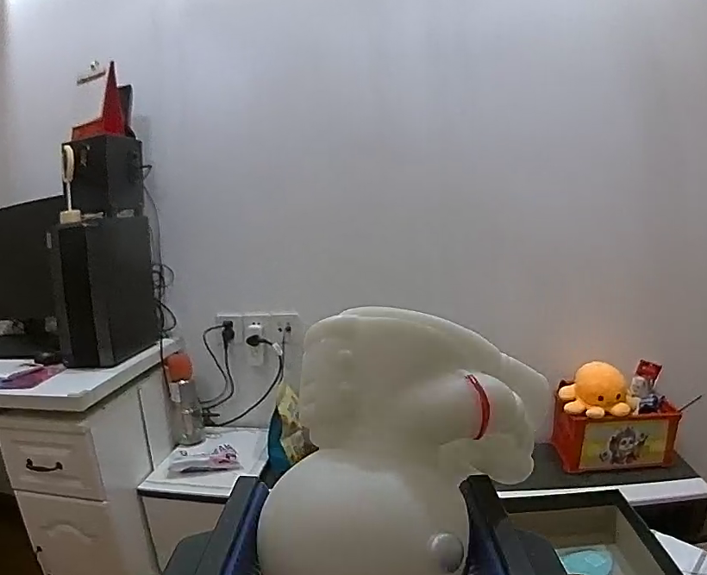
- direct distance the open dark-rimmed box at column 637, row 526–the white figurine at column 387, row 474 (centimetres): 48
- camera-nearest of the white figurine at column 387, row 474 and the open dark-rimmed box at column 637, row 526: white figurine
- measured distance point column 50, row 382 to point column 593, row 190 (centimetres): 148
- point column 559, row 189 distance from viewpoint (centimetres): 136
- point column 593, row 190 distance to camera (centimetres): 135
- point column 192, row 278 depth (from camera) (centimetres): 150
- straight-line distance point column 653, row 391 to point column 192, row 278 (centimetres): 138
